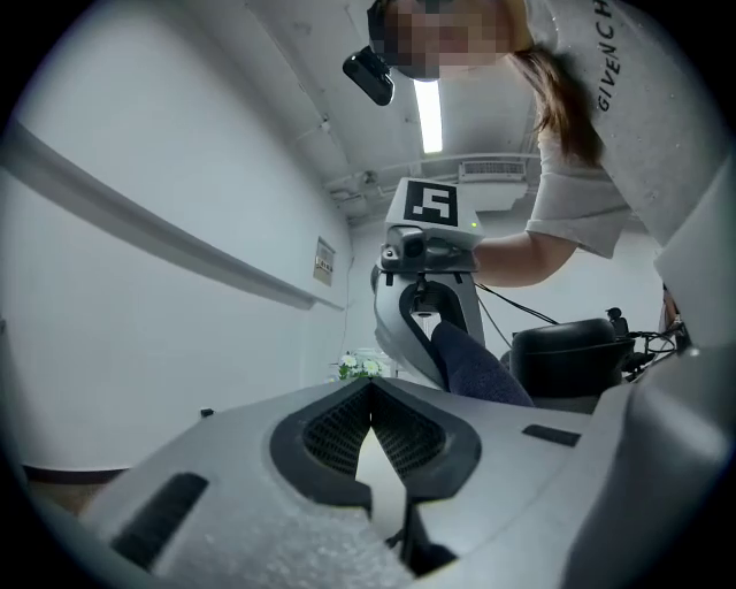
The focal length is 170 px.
the point at (328, 301) depth estimate (m): 2.20
est. distance the point at (336, 231) to the point at (260, 174) (m): 1.44
depth reading for the point at (498, 181) (m): 1.80
sensor-to-point at (260, 174) distance (m): 1.18
point-to-point distance the point at (368, 173)–the point at (450, 291) (m): 2.32
the point at (336, 231) depth estimate (m): 2.55
the point at (286, 327) observed depth (m): 1.65
farther item, the point at (450, 291) vs the point at (368, 173): point at (368, 173)
